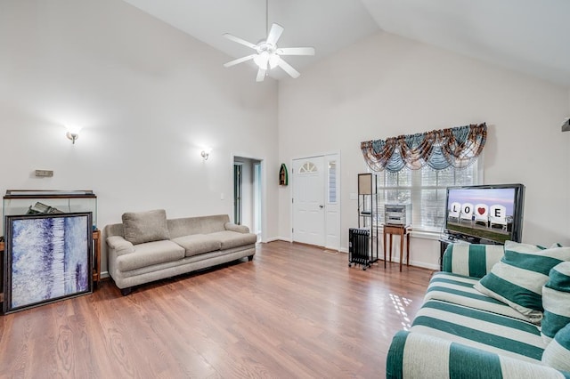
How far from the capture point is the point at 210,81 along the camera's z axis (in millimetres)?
4820

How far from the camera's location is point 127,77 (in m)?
3.77

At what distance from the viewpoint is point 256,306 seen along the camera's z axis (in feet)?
8.76

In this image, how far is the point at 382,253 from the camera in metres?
4.47

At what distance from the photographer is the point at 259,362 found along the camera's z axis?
1808 mm

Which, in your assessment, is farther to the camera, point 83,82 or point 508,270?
point 83,82

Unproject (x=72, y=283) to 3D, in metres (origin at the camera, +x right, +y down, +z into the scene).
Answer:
(-2.58, 1.14, 2.89)

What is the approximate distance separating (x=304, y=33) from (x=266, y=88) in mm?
1765

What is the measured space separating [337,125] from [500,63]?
2586mm

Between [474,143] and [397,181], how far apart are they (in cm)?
122

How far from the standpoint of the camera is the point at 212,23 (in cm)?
418

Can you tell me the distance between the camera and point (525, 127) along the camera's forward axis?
3.13m

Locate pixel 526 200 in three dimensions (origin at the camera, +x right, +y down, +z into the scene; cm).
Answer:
(320, 15, 315)

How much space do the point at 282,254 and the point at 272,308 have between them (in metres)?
2.15

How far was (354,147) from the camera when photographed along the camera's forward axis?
15.7 feet

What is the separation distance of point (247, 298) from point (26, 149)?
3.30m

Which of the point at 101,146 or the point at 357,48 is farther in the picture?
the point at 357,48

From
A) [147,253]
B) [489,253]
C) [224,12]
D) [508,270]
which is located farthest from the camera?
[224,12]

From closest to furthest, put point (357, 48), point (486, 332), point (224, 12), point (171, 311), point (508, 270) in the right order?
1. point (486, 332)
2. point (508, 270)
3. point (171, 311)
4. point (224, 12)
5. point (357, 48)

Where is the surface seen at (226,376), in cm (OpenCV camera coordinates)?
(-41, 132, 167)

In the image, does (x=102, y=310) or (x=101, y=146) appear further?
(x=101, y=146)

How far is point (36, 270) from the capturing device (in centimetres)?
266

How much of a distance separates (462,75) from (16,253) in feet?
20.1
